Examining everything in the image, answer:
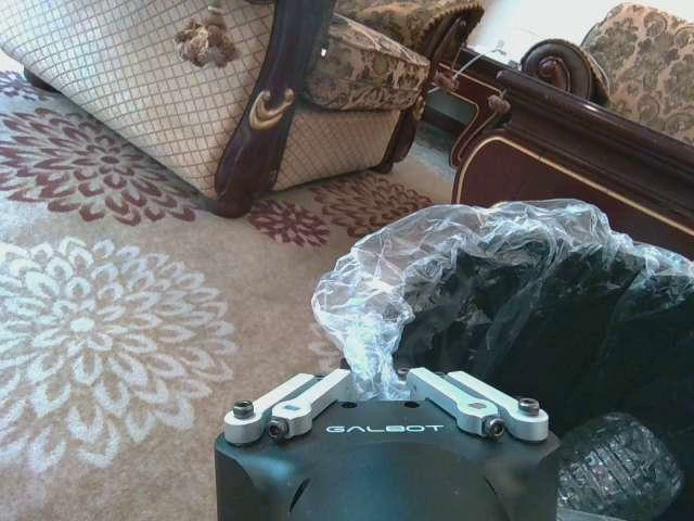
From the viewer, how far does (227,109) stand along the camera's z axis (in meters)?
0.87

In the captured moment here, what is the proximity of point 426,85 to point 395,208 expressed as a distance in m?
0.41

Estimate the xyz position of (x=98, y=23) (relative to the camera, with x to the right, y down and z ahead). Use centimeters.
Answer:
(-58.3, -56.7, 98.5)

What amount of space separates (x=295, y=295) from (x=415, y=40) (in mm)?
949

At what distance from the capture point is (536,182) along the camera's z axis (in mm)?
752

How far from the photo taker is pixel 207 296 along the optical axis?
2.531 feet

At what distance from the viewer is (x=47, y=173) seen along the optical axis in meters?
0.91

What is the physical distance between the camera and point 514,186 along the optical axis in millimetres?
774

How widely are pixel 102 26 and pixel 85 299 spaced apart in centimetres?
70.1

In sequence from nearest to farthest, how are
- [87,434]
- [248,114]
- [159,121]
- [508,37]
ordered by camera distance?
[87,434] < [248,114] < [159,121] < [508,37]

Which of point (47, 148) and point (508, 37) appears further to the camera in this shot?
point (508, 37)

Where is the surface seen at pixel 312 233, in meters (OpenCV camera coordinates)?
(-0.091, -0.084, 1.095)

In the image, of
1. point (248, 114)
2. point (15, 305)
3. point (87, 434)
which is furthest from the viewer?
point (248, 114)

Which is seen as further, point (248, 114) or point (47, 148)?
point (47, 148)

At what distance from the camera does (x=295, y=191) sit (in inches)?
49.75

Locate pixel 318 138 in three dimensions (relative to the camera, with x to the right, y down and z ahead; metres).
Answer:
(-0.080, -0.340, 1.133)

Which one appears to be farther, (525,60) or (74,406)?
(525,60)

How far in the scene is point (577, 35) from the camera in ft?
7.78

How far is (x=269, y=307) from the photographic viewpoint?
0.81 metres

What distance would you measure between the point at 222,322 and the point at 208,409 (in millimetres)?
178

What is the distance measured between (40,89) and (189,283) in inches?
36.47

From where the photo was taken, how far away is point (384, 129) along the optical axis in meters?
1.45

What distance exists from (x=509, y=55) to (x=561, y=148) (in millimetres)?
1446
